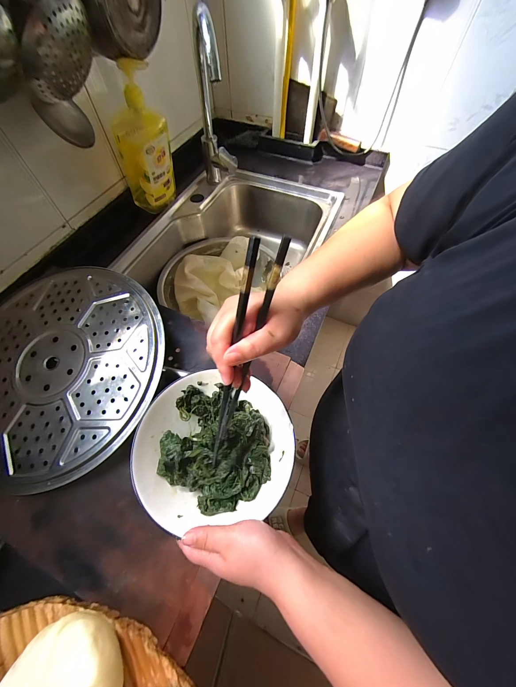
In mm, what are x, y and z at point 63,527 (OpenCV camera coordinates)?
(-250, 237, 333)

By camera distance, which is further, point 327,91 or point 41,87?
point 327,91

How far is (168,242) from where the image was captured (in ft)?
2.440

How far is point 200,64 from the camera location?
0.560m

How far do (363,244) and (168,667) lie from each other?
42.7 centimetres

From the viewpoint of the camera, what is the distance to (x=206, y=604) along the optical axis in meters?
0.300

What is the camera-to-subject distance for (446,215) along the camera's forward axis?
21.8 centimetres

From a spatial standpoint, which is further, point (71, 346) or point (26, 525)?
point (71, 346)

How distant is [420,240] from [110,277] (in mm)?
463

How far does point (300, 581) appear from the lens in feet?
0.736

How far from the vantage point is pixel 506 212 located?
0.162 m

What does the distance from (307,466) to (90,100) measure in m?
1.296

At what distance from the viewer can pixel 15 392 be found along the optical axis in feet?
1.299

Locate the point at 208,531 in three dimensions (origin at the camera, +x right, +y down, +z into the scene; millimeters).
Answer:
(-50, 188, 259)

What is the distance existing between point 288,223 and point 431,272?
74.9 centimetres

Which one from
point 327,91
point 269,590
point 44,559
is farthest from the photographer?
point 327,91

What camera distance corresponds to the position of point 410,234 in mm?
265

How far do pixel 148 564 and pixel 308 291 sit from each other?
0.379m

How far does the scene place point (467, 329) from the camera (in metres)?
0.157

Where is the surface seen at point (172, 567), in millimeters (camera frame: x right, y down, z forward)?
(-105, 276, 319)

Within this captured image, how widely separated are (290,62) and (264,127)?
0.178 m

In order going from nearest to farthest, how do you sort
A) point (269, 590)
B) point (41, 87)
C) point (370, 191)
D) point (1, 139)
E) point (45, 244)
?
point (269, 590)
point (41, 87)
point (1, 139)
point (45, 244)
point (370, 191)
